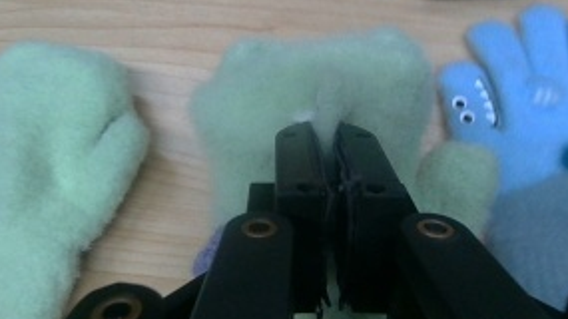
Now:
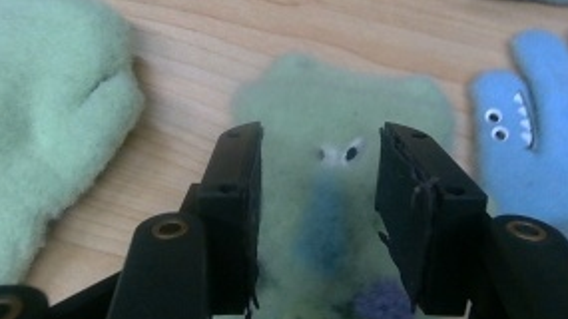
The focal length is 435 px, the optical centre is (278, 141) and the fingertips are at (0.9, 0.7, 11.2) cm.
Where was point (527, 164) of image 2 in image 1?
[494, 140]
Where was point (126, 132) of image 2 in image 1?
[138, 164]
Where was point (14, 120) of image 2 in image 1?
[37, 168]
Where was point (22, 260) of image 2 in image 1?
[63, 291]
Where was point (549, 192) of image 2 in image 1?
[516, 161]
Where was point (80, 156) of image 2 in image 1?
[101, 192]
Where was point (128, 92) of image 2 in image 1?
[136, 129]
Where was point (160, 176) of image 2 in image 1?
[173, 200]
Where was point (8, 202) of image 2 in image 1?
[44, 241]
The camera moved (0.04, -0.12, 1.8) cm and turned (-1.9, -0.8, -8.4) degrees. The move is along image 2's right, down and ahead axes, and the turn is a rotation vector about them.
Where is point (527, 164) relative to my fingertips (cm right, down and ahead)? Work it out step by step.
In image 1: (494, 140)
Lens distortion: small
Corrected for the turn = (494, 140) rotated by (1.9, 0.8, 8.4) degrees = (500, 158)
Shift in x = 500 - 527 = -27 px
Pixels from centre = 500 - 278 = 222 px
Depth = (focal length × move right - pixels from centre × move ahead) / shift = (435 × 0.04 - 222 × 1.8) / (-27) = (17.4 - 399.6) / (-27) = -382.2 / (-27) = 14.2 cm
Right of the camera = (x - centre x) × depth / focal length = (527 - 278) × 14.2 / 435 = 8.1 cm
Down from the camera = (y - centre y) × depth / focal length = (164 - 141) × 14.2 / 435 = 0.8 cm
From the fingertips = (right, down, depth) - fingertips = (8.1, 0.8, 14.2) - (0.9, 0.7, 11.2) = (7.2, 0.1, 3.0) cm
Between the fingers? no
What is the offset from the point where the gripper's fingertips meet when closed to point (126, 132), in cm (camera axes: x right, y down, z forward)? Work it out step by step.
In image 1: (138, 164)
Lens distortion: small
Corrected for the turn = (138, 164) rotated by (1.9, 0.8, 8.4) degrees = (144, 129)
Shift in x = 144 - 126 = 18 px
Pixels from centre = 144 - 278 = -134 px
Depth = (focal length × move right - pixels from centre × move ahead) / shift = (435 × 0.04 - (-134) × 1.8) / 18 = (17.4 - (-241.2)) / 18 = 258.6 / 18 = 14.4 cm
Right of the camera = (x - centre x) × depth / focal length = (126 - 278) × 14.4 / 435 = -5.0 cm
Down from the camera = (y - centre y) × depth / focal length = (132 - 141) × 14.4 / 435 = -0.3 cm
From the fingertips = (right, down, depth) - fingertips = (-5.0, -0.3, 14.4) - (0.9, 0.7, 11.2) = (-5.9, -1.0, 3.2) cm
Between the fingers? no
